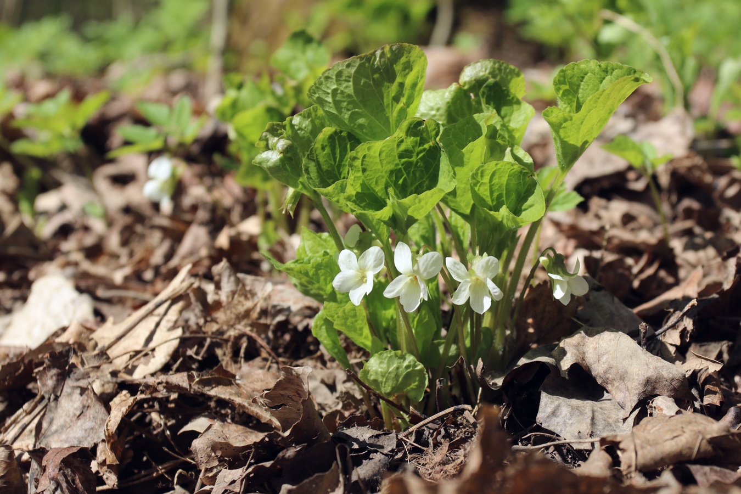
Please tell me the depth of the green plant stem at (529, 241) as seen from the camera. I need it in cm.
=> Depth: 25.3 cm.
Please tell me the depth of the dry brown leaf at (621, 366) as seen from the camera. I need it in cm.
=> Depth: 25.3 cm.
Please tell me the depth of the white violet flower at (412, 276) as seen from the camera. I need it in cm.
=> Depth: 23.1 cm.
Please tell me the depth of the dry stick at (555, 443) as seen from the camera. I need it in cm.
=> Depth: 23.8 cm.
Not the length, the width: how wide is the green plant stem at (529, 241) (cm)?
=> Just about 0.3 cm.
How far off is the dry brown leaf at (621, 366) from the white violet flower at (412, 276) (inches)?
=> Around 3.3 in, point to point.
